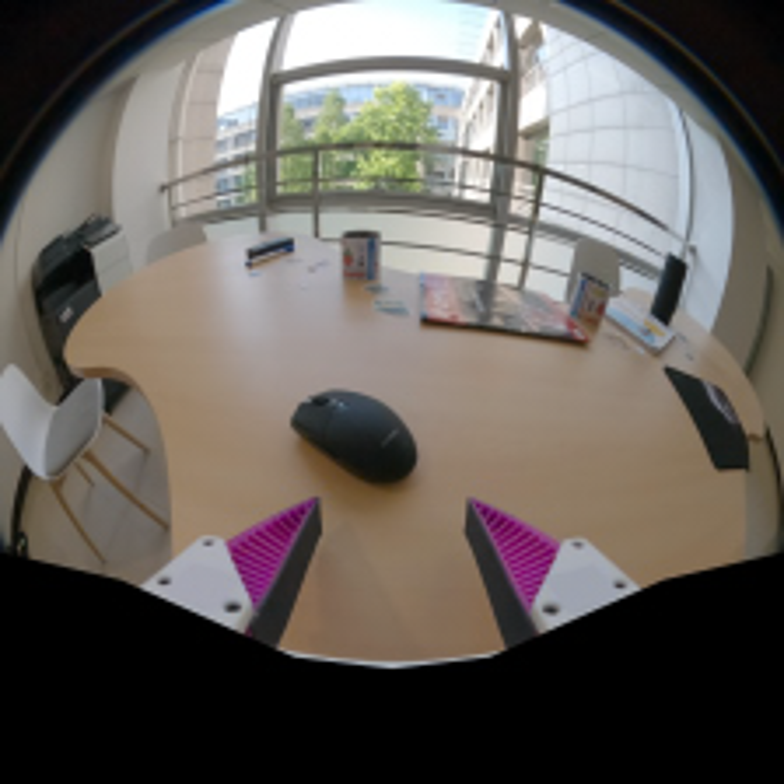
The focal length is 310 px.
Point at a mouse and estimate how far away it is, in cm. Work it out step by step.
Location: (358, 432)
Edges: (340, 459), (381, 402)
Apparent span = √((381 - 340)² + (459 - 402)²) = 70 px
Physical span ≈ 5.4 cm
Distance from the camera = focal length · physical span / apparent span = 310 · 5.4 / 70 = 23.9 cm
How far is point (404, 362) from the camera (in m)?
0.346
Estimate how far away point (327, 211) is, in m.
1.614
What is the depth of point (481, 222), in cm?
155.4
